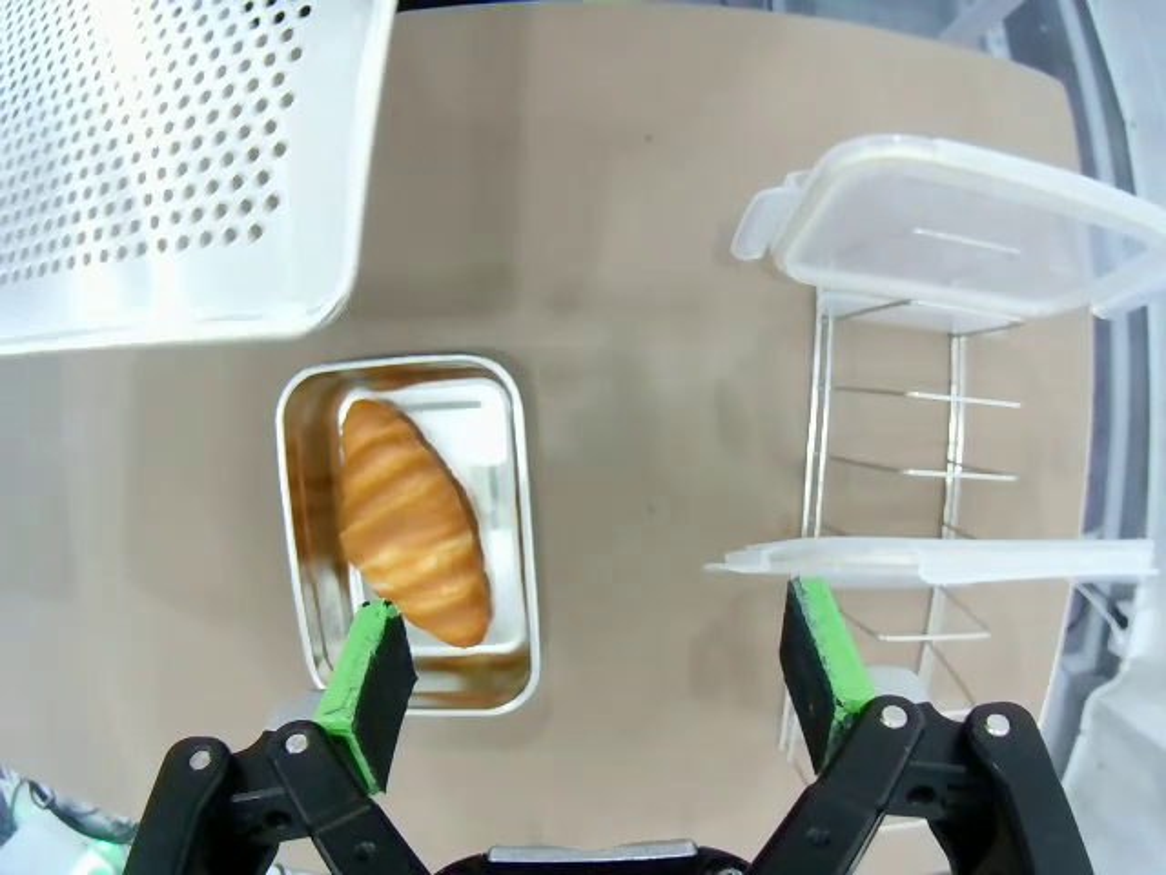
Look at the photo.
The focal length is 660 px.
One statement says the croissant is right of the image centre; another says it is left. Which should be rejected, the first or the second?
Answer:
The first
In an unaltered print of this photo, which half, right or left, should you tell a friend to check for the croissant?
Answer:
Left
Dragging the lid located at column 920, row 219 to the left in the image: away from the centre or toward the centre?
Answer:
Toward the centre
